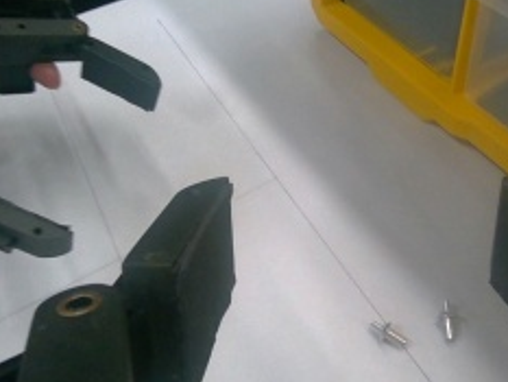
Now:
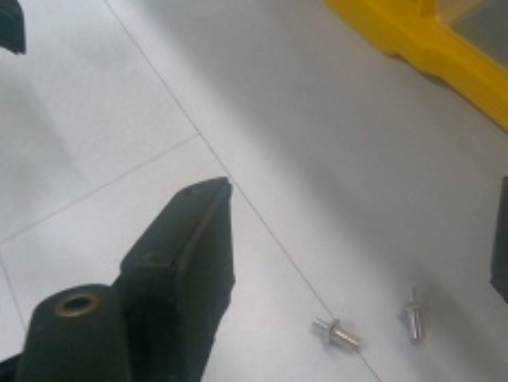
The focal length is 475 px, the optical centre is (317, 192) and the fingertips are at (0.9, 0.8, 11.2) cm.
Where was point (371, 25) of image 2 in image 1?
[412, 97]
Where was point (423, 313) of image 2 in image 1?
[454, 320]
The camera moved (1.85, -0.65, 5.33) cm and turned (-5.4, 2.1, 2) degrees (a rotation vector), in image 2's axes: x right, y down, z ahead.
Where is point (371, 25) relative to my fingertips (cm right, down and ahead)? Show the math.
Same point in image 1: (412, 97)
Lens distortion: small
Without the rotation = (412, 97) rotated by (5.4, -2.1, -2) degrees = (392, 47)
Disparity in y = 47 - 25 = 22 px
Pixels from centre = 47 - 192 = -145 px
Depth = (focal length * move down - pixels from centre * move ahead) / disparity = (475 * (-0.65) - (-145) * 5.33) / 22 = (-308.75 - (-772.85)) / 22 = 464.1 / 22 = 21.1 cm
Right of the camera = (x - centre x) * depth / focal length = (371 - 317) * 21.1 / 475 = 2.4 cm
Down from the camera = (y - centre y) * depth / focal length = (25 - 192) * 21.1 / 475 = -7.4 cm
Offset = (right, down, depth) - fingertips = (2.4, -7.4, 21.1) - (0.9, 0.8, 11.2) = (1.5, -8.2, 9.9) cm
Between the fingers? no
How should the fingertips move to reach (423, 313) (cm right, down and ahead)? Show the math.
Same point in image 1: (454, 320)
Lens distortion: small
Without the rotation = (454, 320) rotated by (5.4, -2.1, -2) degrees = (436, 268)
Disparity in y = 268 - 313 = -45 px
Pixels from centre = 268 - 192 = 76 px
Depth = (focal length * move down - pixels from centre * move ahead) / disparity = (475 * (-0.65) - 76 * 5.33) / (-45) = (-308.75 - 405.08) / (-45) = -713.83 / (-45) = 15.9 cm
Right of the camera = (x - centre x) * depth / focal length = (423 - 317) * 15.9 / 475 = 3.5 cm
Down from the camera = (y - centre y) * depth / focal length = (313 - 192) * 15.9 / 475 = 4.1 cm
Offset = (right, down, depth) - fingertips = (3.5, 4.1, 15.9) - (0.9, 0.8, 11.2) = (2.6, 3.3, 4.7) cm
Between the fingers? no
